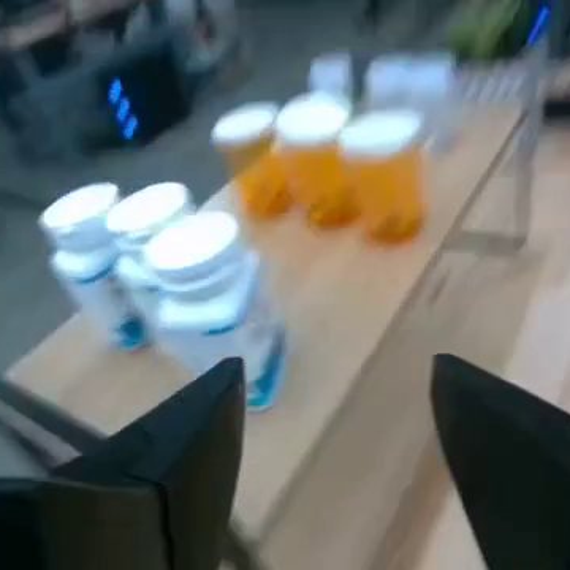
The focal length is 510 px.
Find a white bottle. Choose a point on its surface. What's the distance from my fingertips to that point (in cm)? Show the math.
Where the fingertips would meet: pixel (337, 380), depth ≈ 11.0 cm
White bottle: pixel (72, 220), depth ≈ 24.7 cm
Ahead = object depth - fingertip depth = 24.7 - 11.0 = 13.7 cm
Right of the fingertips ≈ -11.5 cm
Down from the fingertips ≈ -5.3 cm
Distance = √(ahead² + right² + down²) = √(13.7² + (-11.5)² + (-5.3)²) = 18.7 cm
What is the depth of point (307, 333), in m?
0.272
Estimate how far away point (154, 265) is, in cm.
19.6
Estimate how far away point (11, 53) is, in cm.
317.4
